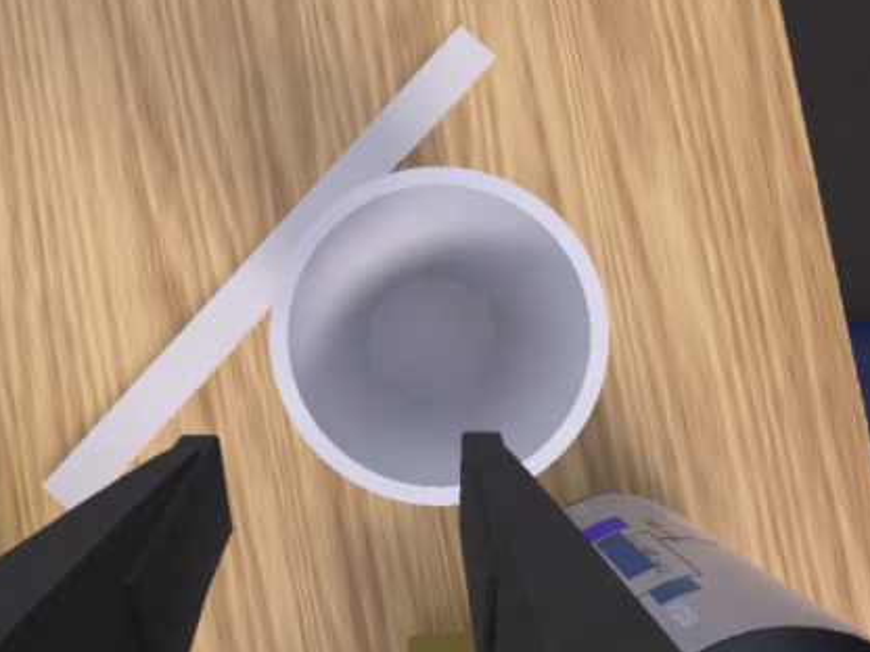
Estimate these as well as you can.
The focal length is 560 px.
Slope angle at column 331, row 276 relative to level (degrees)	85°
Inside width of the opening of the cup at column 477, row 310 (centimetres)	7 cm
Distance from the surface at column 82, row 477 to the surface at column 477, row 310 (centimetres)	16 cm
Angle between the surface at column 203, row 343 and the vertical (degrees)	90°
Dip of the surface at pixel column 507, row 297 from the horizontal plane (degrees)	78°
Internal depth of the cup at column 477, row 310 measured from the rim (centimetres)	8 cm
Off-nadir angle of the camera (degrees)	3°
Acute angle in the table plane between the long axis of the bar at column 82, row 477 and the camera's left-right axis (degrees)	48°
